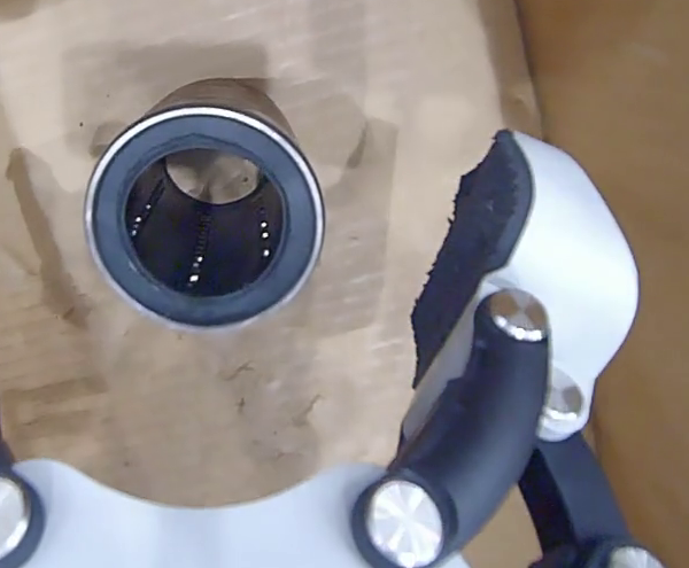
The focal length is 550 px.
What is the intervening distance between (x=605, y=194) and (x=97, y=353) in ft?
0.566

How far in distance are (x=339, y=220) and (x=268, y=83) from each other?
0.170ft

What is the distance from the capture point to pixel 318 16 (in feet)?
0.521

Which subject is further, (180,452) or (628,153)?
(180,452)

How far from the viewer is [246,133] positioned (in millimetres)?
104

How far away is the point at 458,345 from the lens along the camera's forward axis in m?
0.087

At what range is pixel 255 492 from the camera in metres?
0.228

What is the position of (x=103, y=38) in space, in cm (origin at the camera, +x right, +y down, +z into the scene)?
(-7.5, -7.5, 15.0)

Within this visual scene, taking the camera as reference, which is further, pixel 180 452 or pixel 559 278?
pixel 180 452

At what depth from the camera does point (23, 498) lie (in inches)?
2.36

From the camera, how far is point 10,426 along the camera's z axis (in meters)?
0.202

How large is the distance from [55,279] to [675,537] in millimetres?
213

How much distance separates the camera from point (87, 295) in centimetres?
18.5

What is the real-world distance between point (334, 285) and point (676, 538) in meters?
0.128

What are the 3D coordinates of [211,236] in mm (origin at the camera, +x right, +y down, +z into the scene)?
(-37, -12, 150)

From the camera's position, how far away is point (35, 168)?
16.4cm

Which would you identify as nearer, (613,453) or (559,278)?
(559,278)

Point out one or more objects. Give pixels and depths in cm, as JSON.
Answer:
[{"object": "metal sleeve", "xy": [207, 224], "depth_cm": 15.8}]
